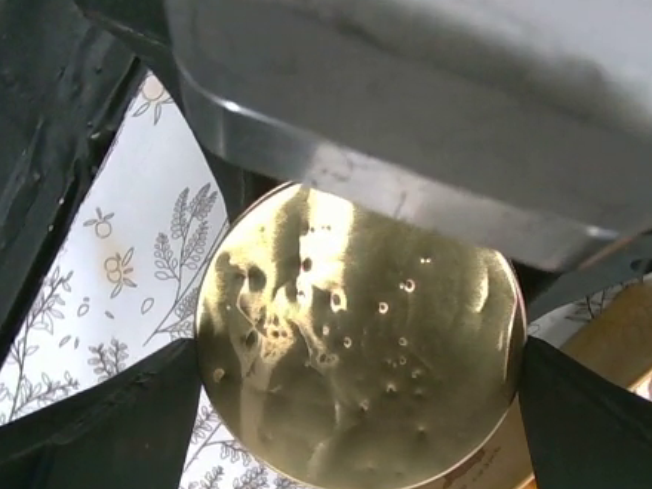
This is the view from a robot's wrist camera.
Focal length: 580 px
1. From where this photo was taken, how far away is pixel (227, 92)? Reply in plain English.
Roughly 1.6 in.
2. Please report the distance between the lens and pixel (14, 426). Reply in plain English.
The camera is 3.6 in from pixel (14, 426).
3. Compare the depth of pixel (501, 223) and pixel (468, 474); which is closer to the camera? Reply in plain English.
Pixel (501, 223), by the look of it.
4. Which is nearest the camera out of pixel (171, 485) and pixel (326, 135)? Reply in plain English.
The nearer one is pixel (326, 135).
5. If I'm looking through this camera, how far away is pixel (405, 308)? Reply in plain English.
Estimated at 5.4 in.
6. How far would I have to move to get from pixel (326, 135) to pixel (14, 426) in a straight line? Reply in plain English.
Best guess: 3.0 in.
